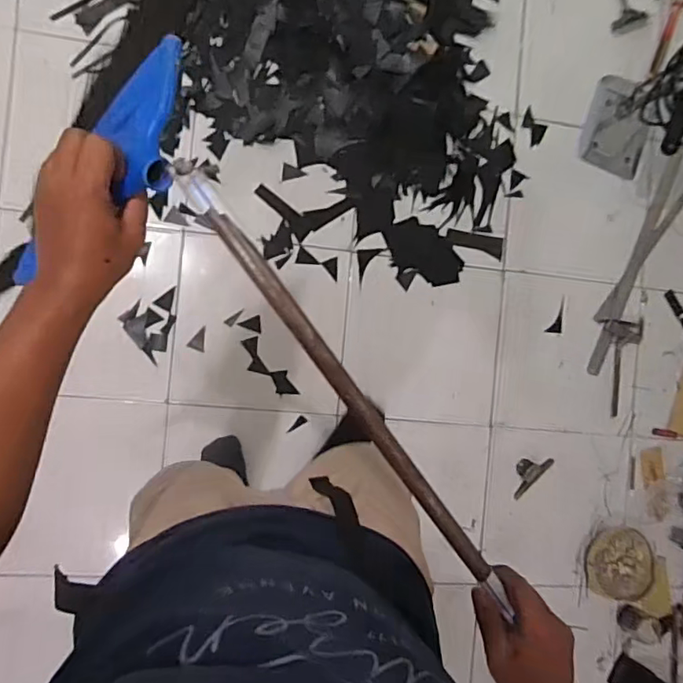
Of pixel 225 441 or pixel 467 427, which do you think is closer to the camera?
pixel 225 441

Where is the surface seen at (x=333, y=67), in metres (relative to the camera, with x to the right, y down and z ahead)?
(-0.019, -0.637, 1.320)

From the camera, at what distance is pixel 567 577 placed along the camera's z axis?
1.458 metres

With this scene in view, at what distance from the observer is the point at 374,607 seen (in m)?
0.392

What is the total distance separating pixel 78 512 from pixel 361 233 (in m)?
0.894

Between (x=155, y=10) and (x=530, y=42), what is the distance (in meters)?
0.908

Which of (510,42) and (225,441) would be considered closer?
(225,441)

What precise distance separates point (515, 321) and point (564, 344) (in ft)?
0.501

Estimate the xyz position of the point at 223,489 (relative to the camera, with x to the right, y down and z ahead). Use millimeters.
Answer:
(-137, 171, 647)

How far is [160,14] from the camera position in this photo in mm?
1272

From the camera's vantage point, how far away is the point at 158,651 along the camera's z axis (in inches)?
11.59

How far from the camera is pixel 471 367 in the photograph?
4.697 ft

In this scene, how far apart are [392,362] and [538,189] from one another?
23.03 inches

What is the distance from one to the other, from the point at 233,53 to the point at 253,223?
38.8 centimetres

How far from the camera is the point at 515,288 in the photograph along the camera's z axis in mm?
1442

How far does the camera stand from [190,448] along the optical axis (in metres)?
1.273

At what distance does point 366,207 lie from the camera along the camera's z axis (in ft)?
4.461

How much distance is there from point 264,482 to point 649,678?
1.098 m

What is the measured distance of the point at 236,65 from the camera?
1301mm

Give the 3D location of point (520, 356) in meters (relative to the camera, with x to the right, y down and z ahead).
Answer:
(0.458, 0.039, 1.456)
